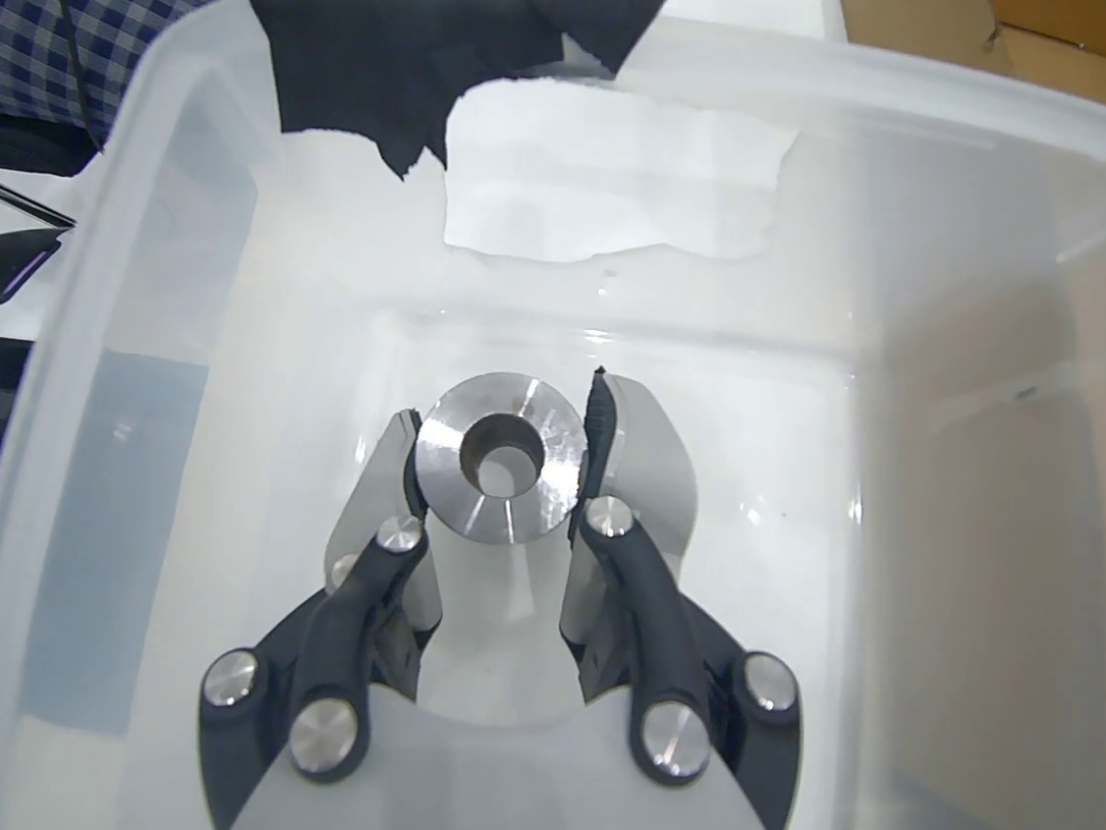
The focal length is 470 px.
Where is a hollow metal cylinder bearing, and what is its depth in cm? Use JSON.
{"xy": [500, 422], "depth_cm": 11.2}
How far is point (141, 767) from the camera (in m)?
0.137
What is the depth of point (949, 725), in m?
0.108
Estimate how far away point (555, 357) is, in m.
0.164
